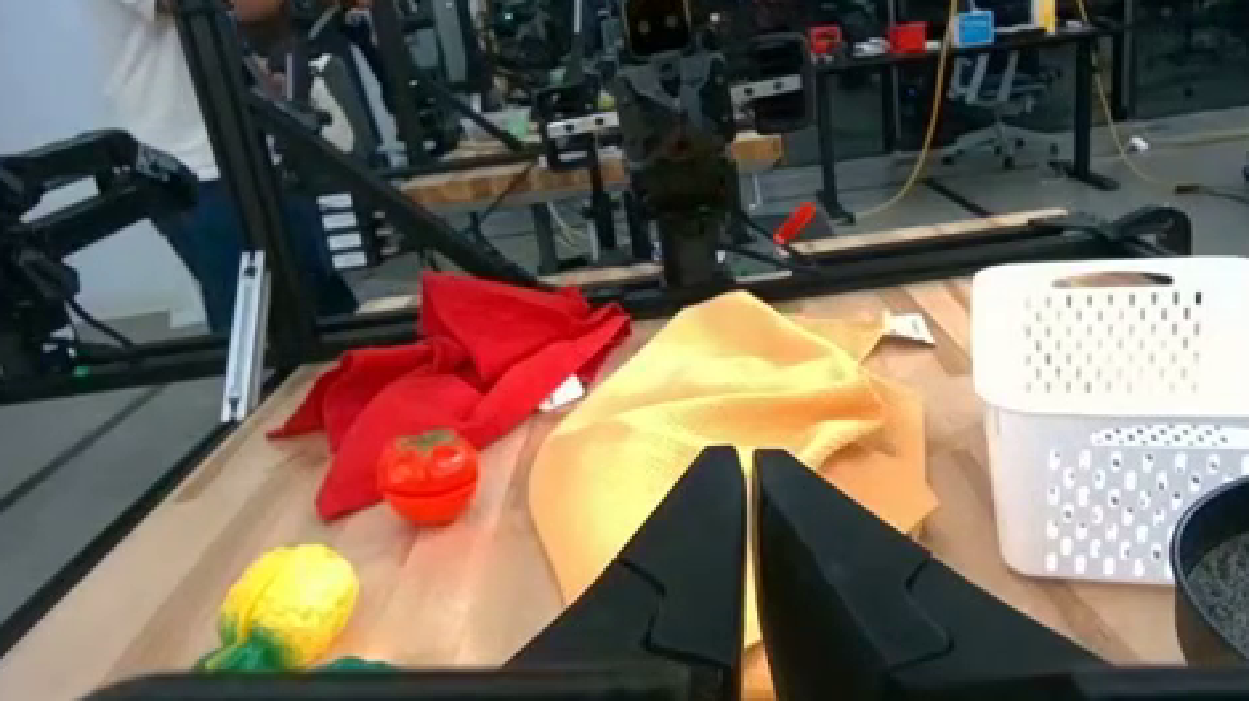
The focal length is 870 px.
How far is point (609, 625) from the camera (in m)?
0.065
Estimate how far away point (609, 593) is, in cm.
7.0
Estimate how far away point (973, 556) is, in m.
0.392
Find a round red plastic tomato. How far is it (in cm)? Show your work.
Location: (431, 463)
Edge pixels: (378, 477), (477, 477)
Apparent size = 477 - 378 = 99 px
Physical size ≈ 5.2 cm
Distance = focal length · physical size / apparent size = 870 · 5.2 / 99 = 45.7 cm
